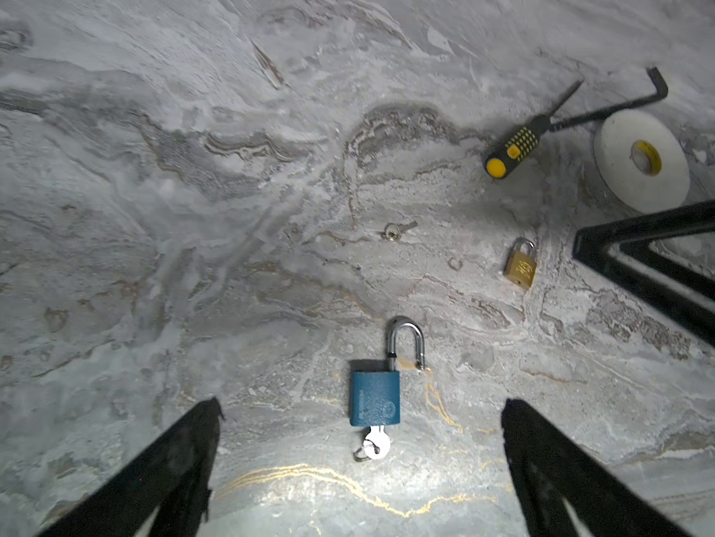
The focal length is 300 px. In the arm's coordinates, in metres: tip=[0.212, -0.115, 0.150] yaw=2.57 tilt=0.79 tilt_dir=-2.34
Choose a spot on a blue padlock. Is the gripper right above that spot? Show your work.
Blue padlock: pixel (374, 397)
Where the gripper would land: (323, 382)
Gap right in the picture ≈ 0.036 m
Gap up in the picture ≈ -0.009 m
Picture right, in the arm's axes = (cos(yaw), sin(yaw)) = (cos(2.57), sin(2.57)) = (-0.841, 0.541)
Picture up, in the arm's axes = (-sin(yaw), cos(yaw)) = (-0.541, -0.841)
Move = gap right × picture right + gap up × picture up = 0.036 × (-0.841, 0.541) + (-0.009) × (-0.541, -0.841) = (-0.025, 0.027) m
Target = tip + move = (0.212, -0.115) + (-0.025, 0.027) = (0.187, -0.088) m
Distance to move = √((-0.025)² + 0.027²) = 0.037 m
Lined up (within 0.02 m)? 0.037 ≥ 0.02, so no
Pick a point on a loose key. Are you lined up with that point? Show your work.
Loose key: pixel (394, 230)
Where the gripper would land: (323, 382)
Gap right in the picture ≈ 0.058 m
Gap up in the picture ≈ 0.116 m
Picture right, in the arm's axes = (cos(yaw), sin(yaw)) = (cos(2.57), sin(2.57)) = (-0.841, 0.541)
Picture up, in the arm's axes = (-sin(yaw), cos(yaw)) = (-0.541, -0.841)
Move = gap right × picture right + gap up × picture up = 0.058 × (-0.841, 0.541) + 0.116 × (-0.541, -0.841) = (-0.112, -0.066) m
Target = tip + move = (0.212, -0.115) + (-0.112, -0.066) = (0.100, -0.181) m
Distance to move = √((-0.112)² + (-0.066)²) = 0.130 m
Lined up (within 0.02 m)? 0.130 ≥ 0.02, so no
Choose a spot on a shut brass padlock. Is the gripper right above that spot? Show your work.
Shut brass padlock: pixel (520, 270)
Where the gripper would land: (323, 382)
Gap right in the picture ≈ 0.174 m
Gap up in the picture ≈ 0.086 m
Picture right, in the arm's axes = (cos(yaw), sin(yaw)) = (cos(2.57), sin(2.57)) = (-0.841, 0.541)
Picture up, in the arm's axes = (-sin(yaw), cos(yaw)) = (-0.541, -0.841)
Move = gap right × picture right + gap up × picture up = 0.174 × (-0.841, 0.541) + 0.086 × (-0.541, -0.841) = (-0.193, 0.022) m
Target = tip + move = (0.212, -0.115) + (-0.193, 0.022) = (0.019, -0.093) m
Distance to move = √((-0.193)² + 0.022²) = 0.194 m
Lined up (within 0.02 m)? 0.194 ≥ 0.02, so no
